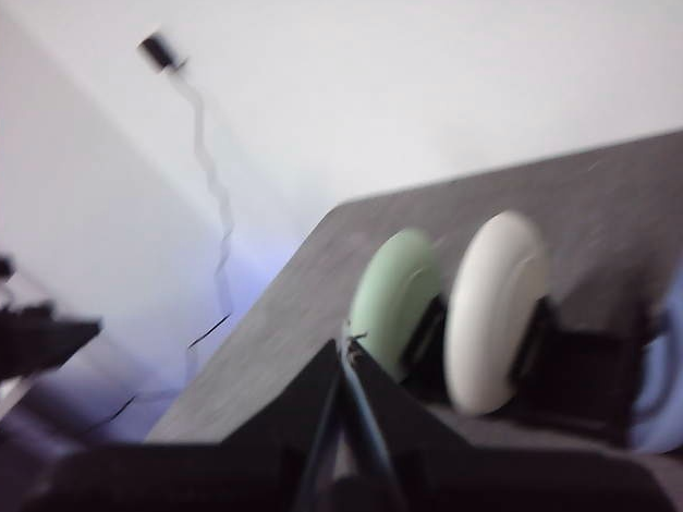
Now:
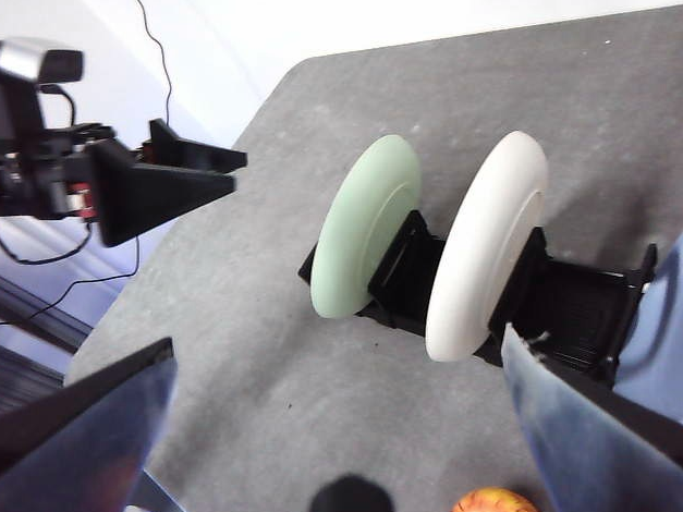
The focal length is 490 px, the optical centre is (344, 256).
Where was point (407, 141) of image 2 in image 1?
[432, 253]
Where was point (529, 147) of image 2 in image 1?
[519, 222]
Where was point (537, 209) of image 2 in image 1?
[538, 280]
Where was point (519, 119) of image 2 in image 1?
hidden
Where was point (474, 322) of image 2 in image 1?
[488, 369]
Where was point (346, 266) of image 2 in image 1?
[378, 335]
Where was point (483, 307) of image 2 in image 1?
[495, 354]
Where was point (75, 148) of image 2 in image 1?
moved
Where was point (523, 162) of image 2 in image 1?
[514, 233]
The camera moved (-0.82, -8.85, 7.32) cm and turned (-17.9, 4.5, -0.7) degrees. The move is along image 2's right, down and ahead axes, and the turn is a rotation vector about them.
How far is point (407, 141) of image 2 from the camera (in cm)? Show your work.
Same point in image 1: (432, 253)
Lens distortion: small
Without the rotation = (432, 253) rotated by (17.9, -4.5, 0.7) degrees = (397, 96)
Disparity in y = 96 - 141 = -45 px
Pixels from centre = 96 - 256 = -160 px
Depth = (focal length * move down - pixels from centre * move ahead) / disparity = (490 * (-8.85) - (-160) * 7.32) / (-45) = (-4336.5 - (-1171.2)) / (-45) = -3165.3 / (-45) = 70.3 cm
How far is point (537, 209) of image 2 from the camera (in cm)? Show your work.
Same point in image 1: (538, 280)
Lens distortion: small
Without the rotation = (538, 280) rotated by (17.9, -4.5, 0.7) degrees = (501, 127)
Disparity in y = 127 - 209 = -82 px
Pixels from centre = 127 - 256 = -129 px
Depth = (focal length * move down - pixels from centre * move ahead) / disparity = (490 * (-8.85) - (-129) * 7.32) / (-82) = (-4336.5 - (-944.28)) / (-82) = -3392.22 / (-82) = 41.4 cm
